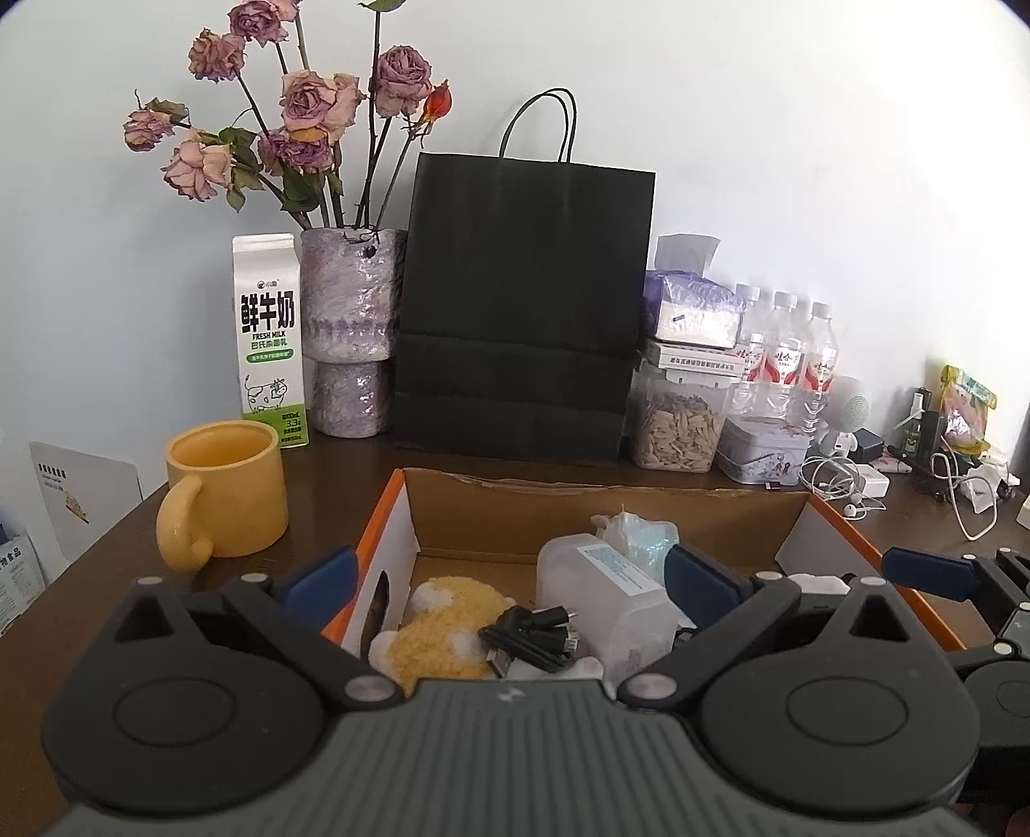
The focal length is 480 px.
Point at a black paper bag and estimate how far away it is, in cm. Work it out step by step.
Location: (521, 303)
Opposite edges: (405, 264), (641, 290)
Apparent size = √((641 − 405)² + (290 − 264)²) = 237 px
True size ≈ 24.7 cm
Distance = focal length × true size / apparent size = 480 × 24.7 / 237 = 50.0 cm
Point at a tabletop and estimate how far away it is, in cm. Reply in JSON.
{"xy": [116, 548], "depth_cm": 28.3}
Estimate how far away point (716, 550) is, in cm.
35.2
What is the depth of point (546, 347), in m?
0.499
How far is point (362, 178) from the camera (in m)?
0.514
